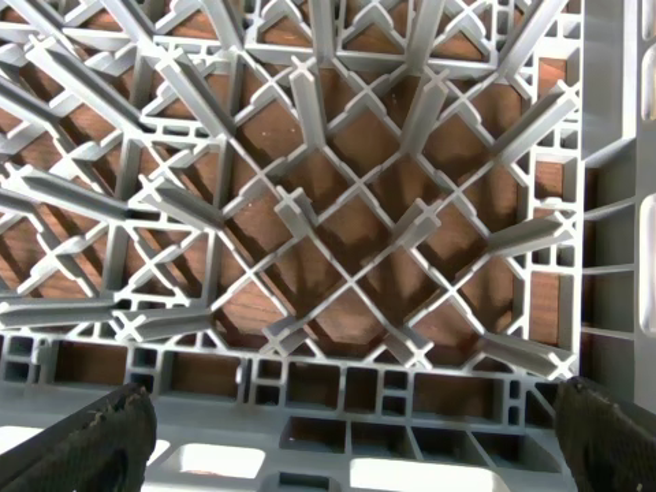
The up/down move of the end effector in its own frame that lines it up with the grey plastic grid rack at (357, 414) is 4.4 inches down.
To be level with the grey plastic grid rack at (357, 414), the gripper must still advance 4.0 inches.
